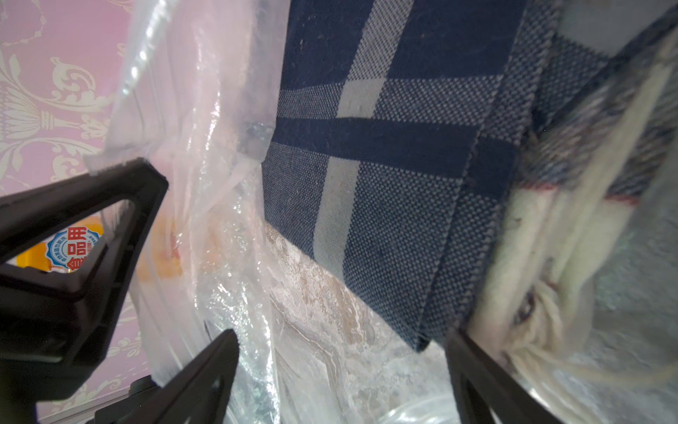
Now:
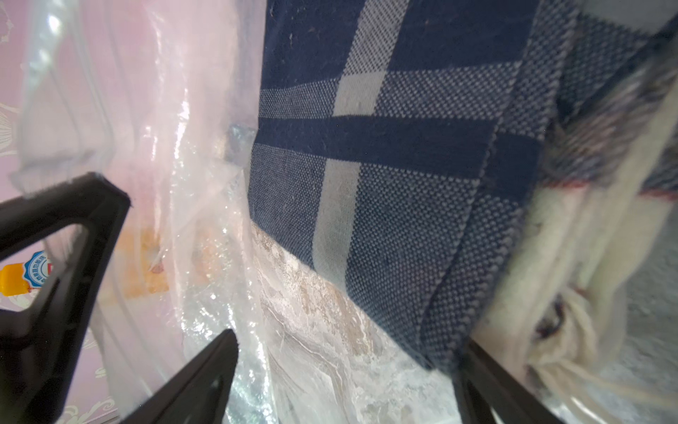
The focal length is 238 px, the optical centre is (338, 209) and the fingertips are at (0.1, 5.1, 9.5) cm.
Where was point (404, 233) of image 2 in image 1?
[396, 226]
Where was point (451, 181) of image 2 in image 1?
[438, 180]
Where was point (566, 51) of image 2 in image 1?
[541, 68]
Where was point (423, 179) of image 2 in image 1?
[414, 177]
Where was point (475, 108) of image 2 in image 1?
[461, 115]
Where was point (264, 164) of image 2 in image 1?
[272, 160]
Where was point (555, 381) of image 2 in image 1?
[525, 365]
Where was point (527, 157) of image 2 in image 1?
[504, 159]
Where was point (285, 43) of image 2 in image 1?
[296, 48]
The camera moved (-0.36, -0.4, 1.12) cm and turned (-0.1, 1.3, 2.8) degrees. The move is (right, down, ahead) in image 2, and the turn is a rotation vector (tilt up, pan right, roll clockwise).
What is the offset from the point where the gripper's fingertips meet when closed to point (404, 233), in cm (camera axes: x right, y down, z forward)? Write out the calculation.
Same point in image 1: (396, 226)
Lens distortion: small
With the camera's turn undone = (396, 226) rotated by (0.1, -1.3, -2.8) degrees = (391, 223)
Shift in x = 391 − 404 = -13 px
Pixels from centre = 391 − 338 = 53 px
Depth = (focal length × move right − pixels from centre × move ahead) ÷ shift = (238 × (-0.36) − 53 × 1.12) ÷ (-13) = (-85.68 − 59.36) ÷ (-13) = -145.04 ÷ (-13) = 11.2 cm
Right of the camera = (x − centre x) × depth ÷ focal length = (404 − 338) × 11.2 ÷ 238 = 3.1 cm
Down from the camera = (y − centre y) × depth ÷ focal length = (233 − 209) × 11.2 ÷ 238 = 1.1 cm
From the fingertips = (right, down, depth) − fingertips = (3.1, 1.1, 11.2) − (0.1, 5.1, 9.5) = (3.0, -4.0, 1.7) cm
Would closing now pinch that exact spot? no
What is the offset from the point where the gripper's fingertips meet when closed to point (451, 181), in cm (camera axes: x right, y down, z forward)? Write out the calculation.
Same point in image 1: (438, 180)
Lens distortion: small
With the camera's turn undone = (438, 180) rotated by (0.1, -1.3, -2.8) degrees = (430, 175)
Shift in x = 430 − 451 = -21 px
Pixels from centre = 430 − 338 = 92 px
Depth = (focal length × move right − pixels from centre × move ahead) ÷ shift = (238 × (-0.36) − 92 × 1.12) ÷ (-21) = (-85.68 − 103.04) ÷ (-21) = -188.72 ÷ (-21) = 9.0 cm
Right of the camera = (x − centre x) × depth ÷ focal length = (451 − 338) × 9.0 ÷ 238 = 4.3 cm
Down from the camera = (y − centre y) × depth ÷ focal length = (181 − 209) × 9.0 ÷ 238 = -1.1 cm
From the fingertips = (right, down, depth) − fingertips = (4.3, -1.1, 9.0) − (0.1, 5.1, 9.5) = (4.2, -6.2, -0.5) cm
Would closing now pinch that exact spot? no
